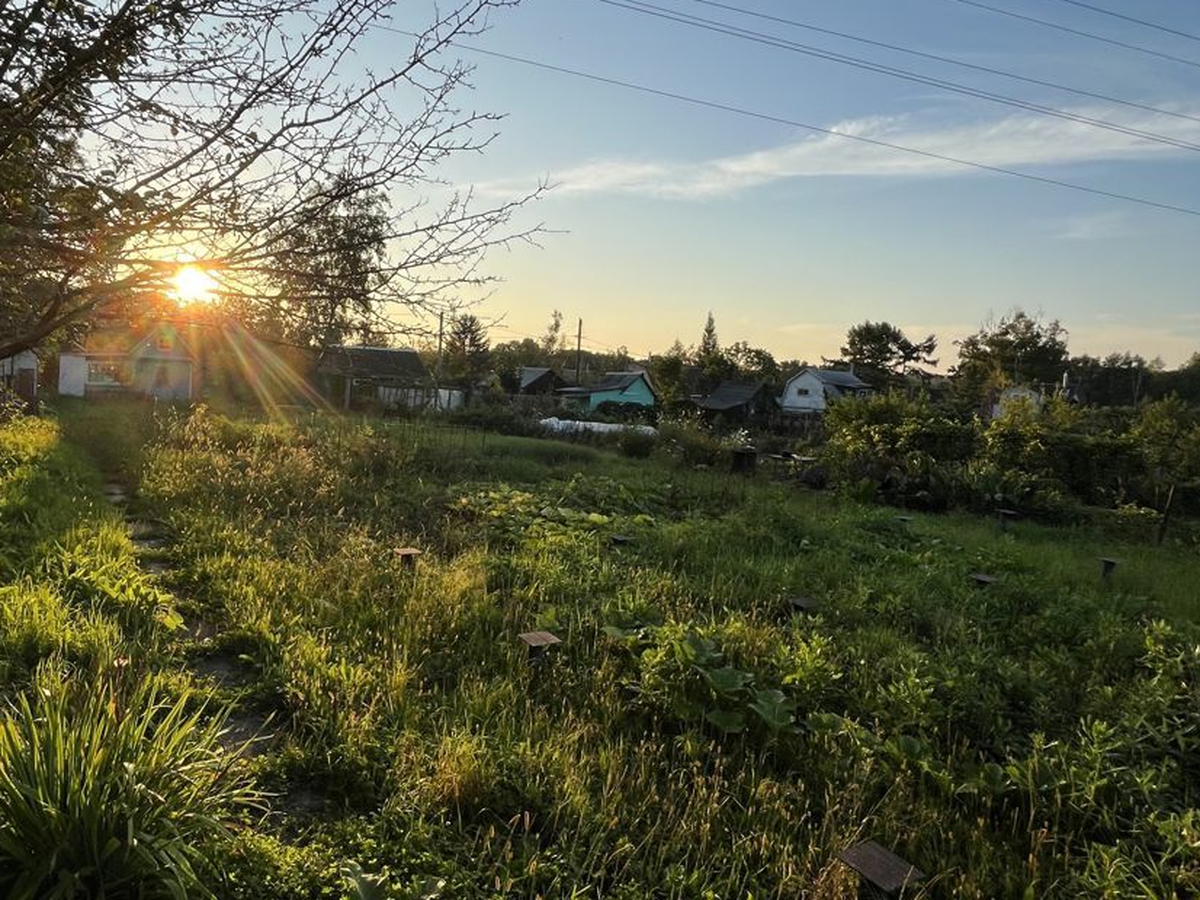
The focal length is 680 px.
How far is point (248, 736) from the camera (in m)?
3.291
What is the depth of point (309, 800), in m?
2.799
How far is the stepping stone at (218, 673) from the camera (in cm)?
394.2
